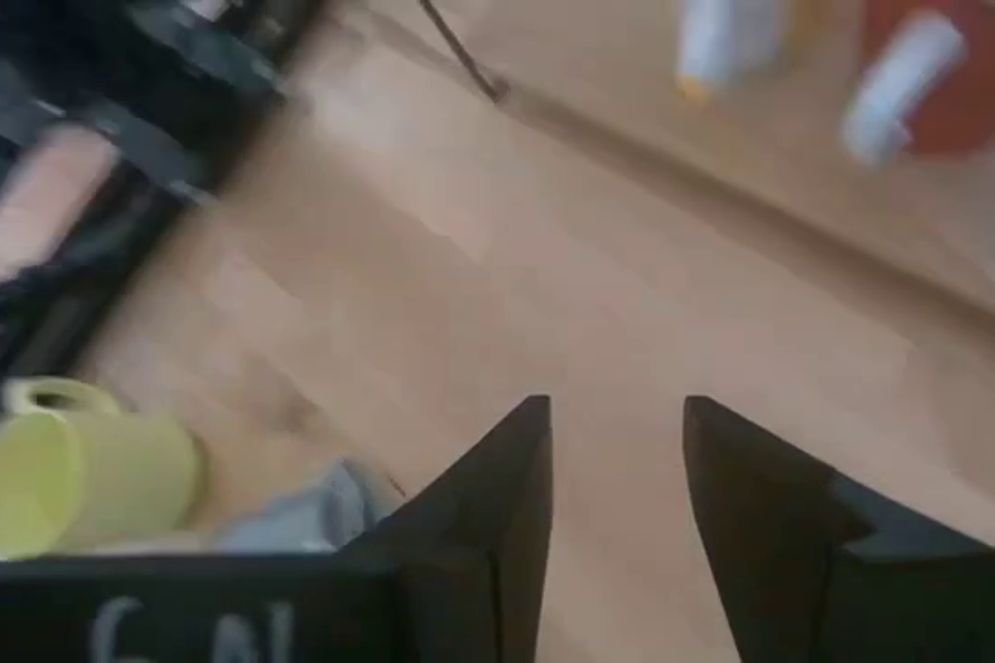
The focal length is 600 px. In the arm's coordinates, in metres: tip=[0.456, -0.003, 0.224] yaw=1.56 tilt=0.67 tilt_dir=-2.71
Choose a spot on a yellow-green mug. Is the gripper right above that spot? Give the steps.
Yellow-green mug: pixel (78, 483)
Where the gripper would land: (720, 460)
Error right in the picture ≈ -0.337 m
Error up in the picture ≈ -0.013 m
Picture right, in the arm's axes = (cos(yaw), sin(yaw)) = (cos(1.56), sin(1.56)) = (0.011, 1.000)
Picture up, in the arm's axes = (-sin(yaw), cos(yaw)) = (-1.000, 0.011)
Move = error right × picture right + error up × picture up = -0.337 × (0.011, 1.000) + (-0.013) × (-1.000, 0.011) = (0.009, -0.337) m
Goal = tip + move = (0.456, -0.003) + (0.009, -0.337) = (0.465, -0.340) m
Distance to move = √(0.009² + (-0.337)²) = 0.337 m
Lined up (within 0.02 m)? 0.337 ≥ 0.02, so no
